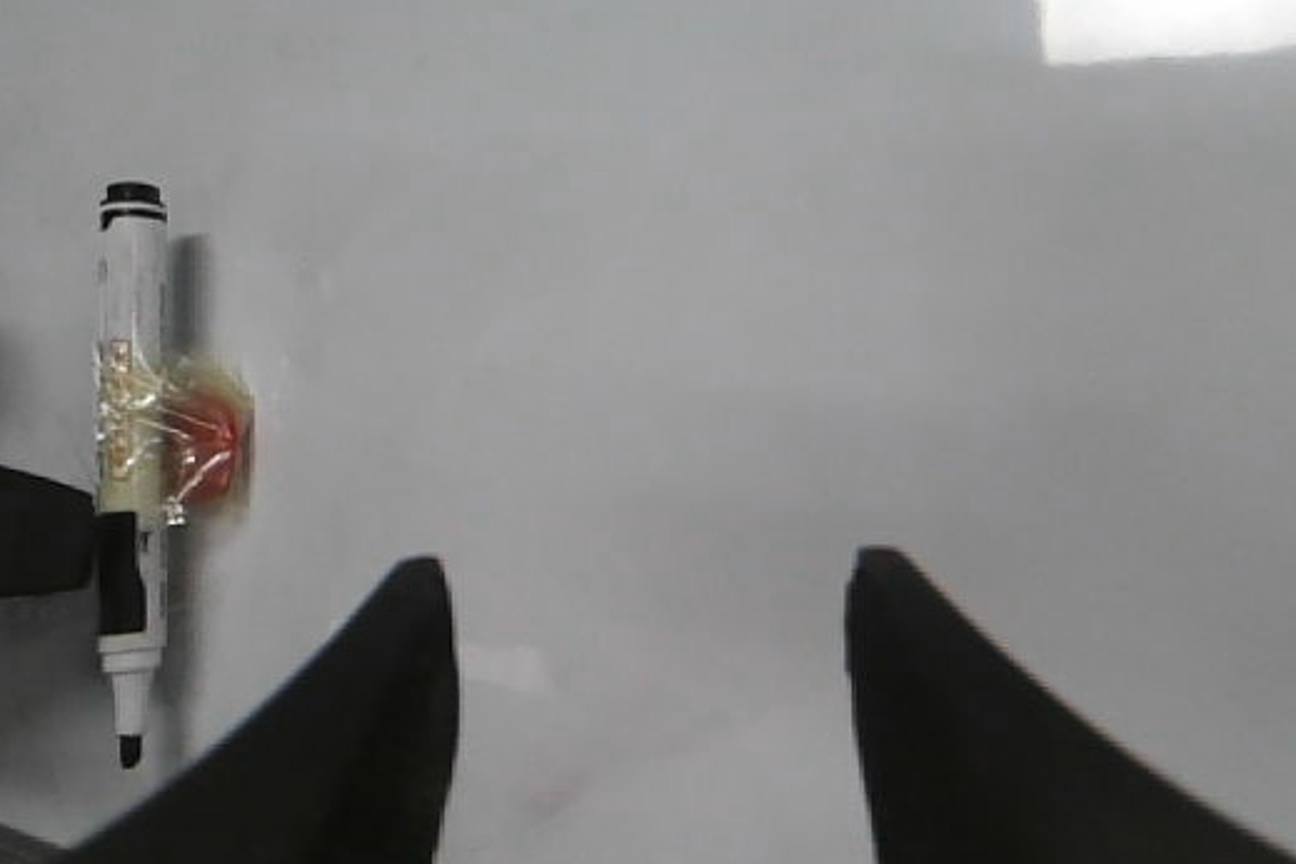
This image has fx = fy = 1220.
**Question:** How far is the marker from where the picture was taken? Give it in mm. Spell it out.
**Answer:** three hundred four millimetres

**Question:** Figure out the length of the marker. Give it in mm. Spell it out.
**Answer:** one hundred forty-seven millimetres

